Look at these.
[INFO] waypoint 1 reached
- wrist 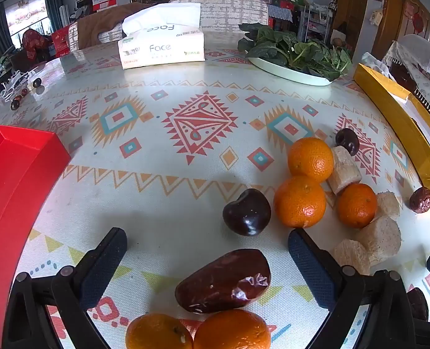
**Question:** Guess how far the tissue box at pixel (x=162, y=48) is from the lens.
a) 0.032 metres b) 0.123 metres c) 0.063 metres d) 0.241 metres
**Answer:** d

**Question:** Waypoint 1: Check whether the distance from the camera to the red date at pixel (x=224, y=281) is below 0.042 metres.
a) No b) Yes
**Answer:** a

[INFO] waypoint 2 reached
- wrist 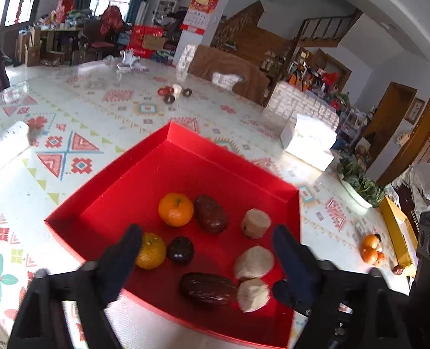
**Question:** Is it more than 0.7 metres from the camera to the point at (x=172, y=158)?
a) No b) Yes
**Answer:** a

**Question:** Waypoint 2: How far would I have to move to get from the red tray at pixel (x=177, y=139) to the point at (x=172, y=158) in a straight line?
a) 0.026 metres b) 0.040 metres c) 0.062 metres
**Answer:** b

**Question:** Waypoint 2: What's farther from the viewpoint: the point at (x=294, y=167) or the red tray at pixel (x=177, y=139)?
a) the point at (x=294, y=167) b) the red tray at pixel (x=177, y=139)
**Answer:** a

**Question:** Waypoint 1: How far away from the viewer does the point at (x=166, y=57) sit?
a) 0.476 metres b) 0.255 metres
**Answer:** b

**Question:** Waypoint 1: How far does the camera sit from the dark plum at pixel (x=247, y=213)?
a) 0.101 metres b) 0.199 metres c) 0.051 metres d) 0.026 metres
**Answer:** a

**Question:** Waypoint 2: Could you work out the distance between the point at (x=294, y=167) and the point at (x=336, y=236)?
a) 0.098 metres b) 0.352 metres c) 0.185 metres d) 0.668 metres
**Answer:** c

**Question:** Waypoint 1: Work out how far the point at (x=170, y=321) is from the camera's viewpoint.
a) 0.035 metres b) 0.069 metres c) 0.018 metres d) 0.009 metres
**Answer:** b

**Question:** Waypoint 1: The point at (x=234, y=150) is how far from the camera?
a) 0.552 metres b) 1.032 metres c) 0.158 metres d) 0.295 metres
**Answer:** c

